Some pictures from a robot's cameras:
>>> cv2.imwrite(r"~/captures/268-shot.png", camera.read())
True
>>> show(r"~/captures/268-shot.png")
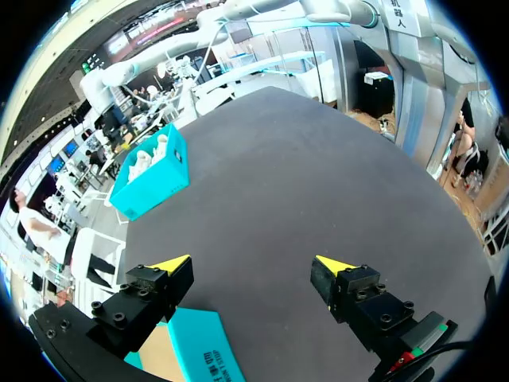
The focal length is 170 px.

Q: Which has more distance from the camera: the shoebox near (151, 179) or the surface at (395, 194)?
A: shoebox near (151, 179)
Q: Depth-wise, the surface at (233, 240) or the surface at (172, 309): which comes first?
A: surface at (172, 309)
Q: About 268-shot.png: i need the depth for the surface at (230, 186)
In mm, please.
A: 477
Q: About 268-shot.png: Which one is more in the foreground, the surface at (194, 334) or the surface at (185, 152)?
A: surface at (194, 334)
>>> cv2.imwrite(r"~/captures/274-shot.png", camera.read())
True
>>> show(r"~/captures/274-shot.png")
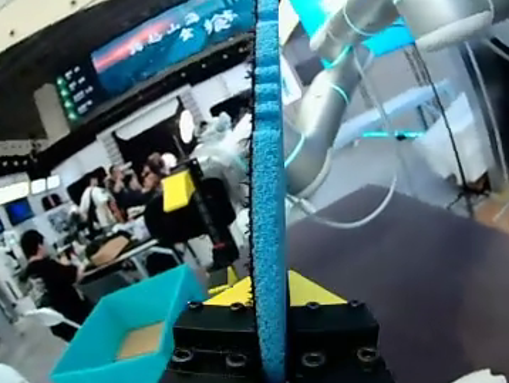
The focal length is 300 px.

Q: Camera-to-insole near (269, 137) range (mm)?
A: 70
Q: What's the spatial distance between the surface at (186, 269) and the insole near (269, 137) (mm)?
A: 738
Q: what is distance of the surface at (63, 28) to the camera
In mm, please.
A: 4528
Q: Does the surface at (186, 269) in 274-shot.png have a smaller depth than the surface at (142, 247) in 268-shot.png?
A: nope
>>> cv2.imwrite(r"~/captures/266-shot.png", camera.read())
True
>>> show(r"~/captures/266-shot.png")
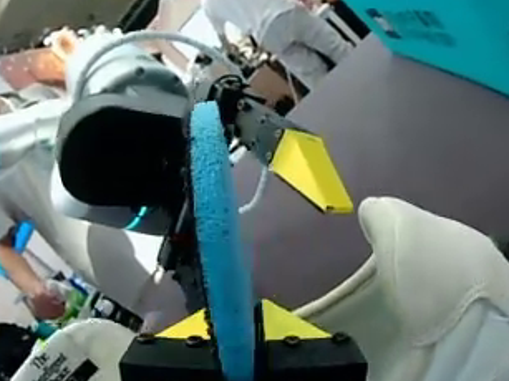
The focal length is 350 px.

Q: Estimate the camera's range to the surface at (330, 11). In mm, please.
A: 2202
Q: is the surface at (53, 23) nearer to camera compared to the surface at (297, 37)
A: nope
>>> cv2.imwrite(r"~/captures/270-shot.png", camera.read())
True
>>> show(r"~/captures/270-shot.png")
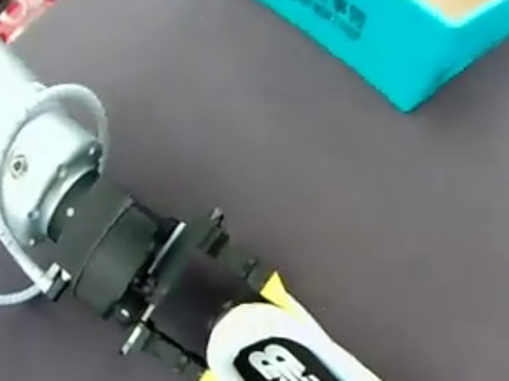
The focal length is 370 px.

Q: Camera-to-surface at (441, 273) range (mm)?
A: 307
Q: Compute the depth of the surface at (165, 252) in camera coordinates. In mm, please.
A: 256
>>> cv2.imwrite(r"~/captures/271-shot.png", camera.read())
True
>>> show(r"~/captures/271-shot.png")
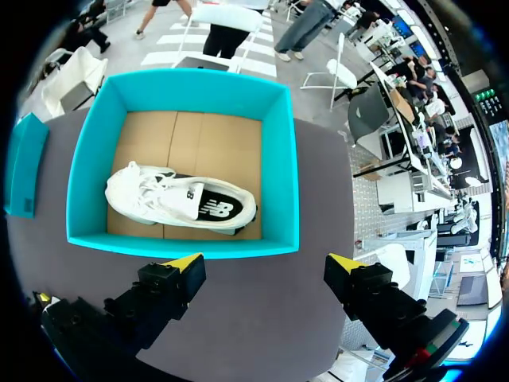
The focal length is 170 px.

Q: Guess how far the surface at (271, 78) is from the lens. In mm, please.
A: 1438
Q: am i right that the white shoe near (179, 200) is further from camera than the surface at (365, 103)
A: nope
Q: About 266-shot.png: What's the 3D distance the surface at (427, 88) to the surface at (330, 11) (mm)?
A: 2198
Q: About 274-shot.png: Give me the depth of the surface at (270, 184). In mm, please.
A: 69
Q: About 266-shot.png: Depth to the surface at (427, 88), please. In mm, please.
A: 361
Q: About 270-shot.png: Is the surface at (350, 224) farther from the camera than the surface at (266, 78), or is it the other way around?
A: surface at (266, 78)
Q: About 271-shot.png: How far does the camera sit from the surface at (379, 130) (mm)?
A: 2123
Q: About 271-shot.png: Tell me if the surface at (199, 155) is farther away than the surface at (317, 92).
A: nope
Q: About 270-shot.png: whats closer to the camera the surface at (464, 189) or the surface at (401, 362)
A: surface at (401, 362)
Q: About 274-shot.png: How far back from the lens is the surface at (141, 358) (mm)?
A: 414
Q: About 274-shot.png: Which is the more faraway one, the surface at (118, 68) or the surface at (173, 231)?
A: surface at (118, 68)
